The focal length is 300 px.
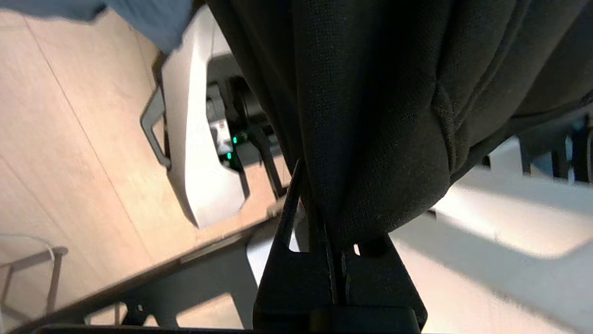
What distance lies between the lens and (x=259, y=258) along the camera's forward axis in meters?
0.30

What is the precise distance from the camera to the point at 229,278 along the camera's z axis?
0.963 ft

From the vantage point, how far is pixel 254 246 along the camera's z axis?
11.75 inches

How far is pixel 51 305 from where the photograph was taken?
3.562ft

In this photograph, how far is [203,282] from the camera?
285 millimetres

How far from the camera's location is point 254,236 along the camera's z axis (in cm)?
30.3

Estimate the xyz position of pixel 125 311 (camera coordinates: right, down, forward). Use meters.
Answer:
(-0.149, 0.122, 0.263)

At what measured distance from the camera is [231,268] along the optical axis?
29.3 cm

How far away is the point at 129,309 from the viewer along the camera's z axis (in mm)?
262

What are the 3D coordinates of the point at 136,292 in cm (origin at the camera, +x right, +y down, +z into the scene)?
(-13.9, 10.6, 26.3)
